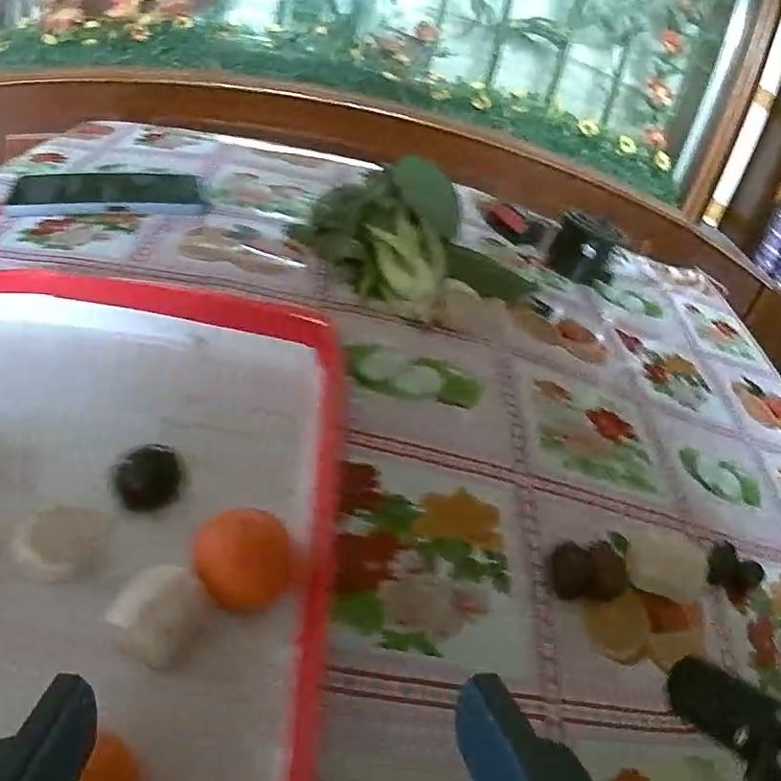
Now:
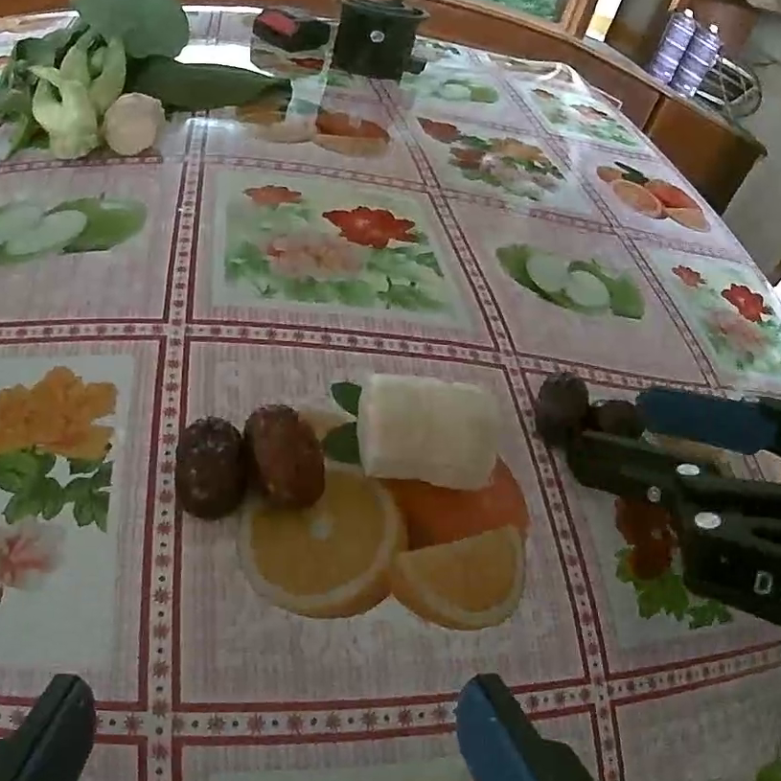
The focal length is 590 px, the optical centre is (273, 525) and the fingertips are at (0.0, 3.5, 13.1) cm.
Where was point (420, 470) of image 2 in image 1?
[667, 588]
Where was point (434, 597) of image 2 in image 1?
[666, 661]
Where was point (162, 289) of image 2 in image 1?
[508, 448]
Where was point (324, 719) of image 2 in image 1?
[627, 717]
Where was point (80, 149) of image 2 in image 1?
[421, 315]
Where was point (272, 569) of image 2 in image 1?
[596, 633]
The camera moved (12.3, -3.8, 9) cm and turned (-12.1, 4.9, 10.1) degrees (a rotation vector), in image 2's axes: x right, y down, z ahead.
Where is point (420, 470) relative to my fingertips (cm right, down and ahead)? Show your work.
In image 1: (667, 588)
Lens distortion: too large to triangulate
Estimated depth ≈ 15.3 cm
Right of the camera = (x − centre x) × depth / focal length = (420 − 273) × 15.3 / 590 = 3.8 cm
Down from the camera = (y − centre y) × depth / focal length = (470 − 525) × 15.3 / 590 = -1.4 cm
Offset = (right, down, depth) − fingertips = (3.8, -1.4, 15.3) − (0.0, 3.5, 13.1) = (3.8, -4.9, 2.2) cm
Would the fingertips close on that exact spot? no
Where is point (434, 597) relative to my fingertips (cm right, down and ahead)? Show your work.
In image 1: (666, 661)
Lens distortion: too large to triangulate
Estimated depth ≈ 15.4 cm
Right of the camera = (x − centre x) × depth / focal length = (434 − 273) × 15.4 / 590 = 4.2 cm
Down from the camera = (y − centre y) × depth / focal length = (597 − 525) × 15.4 / 590 = 1.9 cm
Offset = (right, down, depth) − fingertips = (4.2, 1.9, 15.4) − (0.0, 3.5, 13.1) = (4.2, -1.6, 2.3) cm
Would the fingertips close on that exact spot? no
